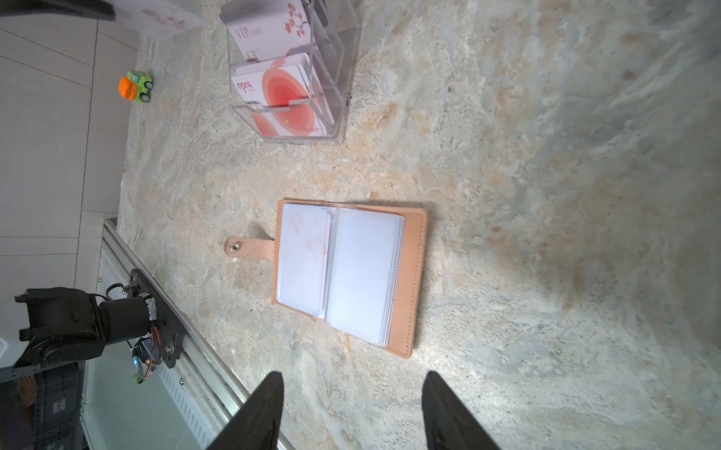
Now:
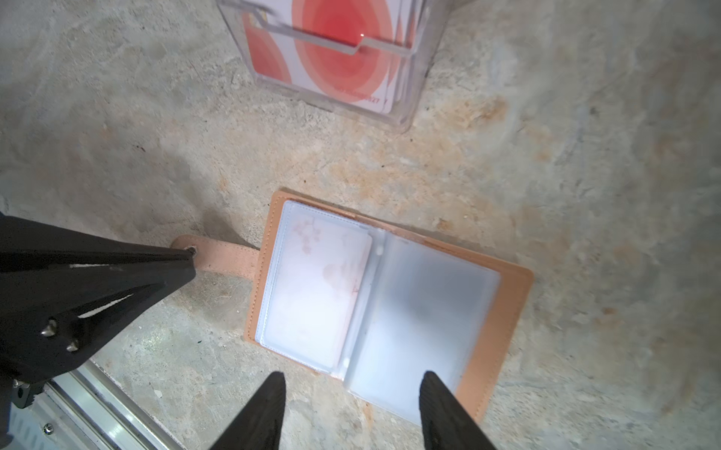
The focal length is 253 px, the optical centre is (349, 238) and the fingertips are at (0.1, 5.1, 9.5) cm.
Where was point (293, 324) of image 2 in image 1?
[296, 285]
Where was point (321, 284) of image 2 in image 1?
[307, 253]
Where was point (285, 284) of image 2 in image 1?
[288, 258]
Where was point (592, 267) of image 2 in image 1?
[476, 198]
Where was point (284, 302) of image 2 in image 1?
[289, 270]
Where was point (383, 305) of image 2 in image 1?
[341, 258]
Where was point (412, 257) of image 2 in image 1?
[352, 220]
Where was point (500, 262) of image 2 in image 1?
[405, 209]
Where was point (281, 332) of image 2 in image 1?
[290, 292]
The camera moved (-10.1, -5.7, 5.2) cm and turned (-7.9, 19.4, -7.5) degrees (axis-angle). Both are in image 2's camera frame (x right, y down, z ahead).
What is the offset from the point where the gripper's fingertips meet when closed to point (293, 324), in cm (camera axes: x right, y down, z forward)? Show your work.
Match in image 1: (296, 285)
Lens distortion: small
Corrected for the turn = (296, 285) rotated by (7.9, -19.4, 7.5) degrees = (193, 239)
Disparity in x = 193 - 293 = -100 px
Pixels from centre = 193 - 349 = -156 px
Depth = (focal length * move right - pixels from centre * move ahead) / disparity = (253 * (-10.1) - (-156) * 5.2) / (-100) = (-2555.3 - (-811.2)) / (-100) = -1744.1 / (-100) = 17.4 cm
Right of the camera ≈ -3.9 cm
Down from the camera ≈ 5.5 cm
From the fingertips = (right, down, depth) - fingertips = (-3.9, 5.5, 17.4) - (0.1, 5.1, 9.5) = (-4.0, 0.4, 7.9) cm
If I closed now, would that point be between the fingertips? no
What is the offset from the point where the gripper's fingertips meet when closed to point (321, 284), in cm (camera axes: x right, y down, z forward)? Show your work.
Match in image 1: (307, 253)
Lens distortion: small
Corrected for the turn = (307, 253) rotated by (7.9, -19.4, 7.5) degrees = (210, 205)
Disparity in x = 210 - 321 = -111 px
Pixels from centre = 210 - 349 = -139 px
Depth = (focal length * move right - pixels from centre * move ahead) / disparity = (253 * (-10.1) - (-139) * 5.2) / (-111) = (-2555.3 - (-722.8)) / (-111) = -1832.5 / (-111) = 16.5 cm
Right of the camera ≈ -1.8 cm
Down from the camera ≈ 2.8 cm
From the fingertips = (right, down, depth) - fingertips = (-1.8, 2.8, 16.5) - (0.1, 5.1, 9.5) = (-1.9, -2.3, 7.0) cm
If I closed now, would that point be between the fingertips? no
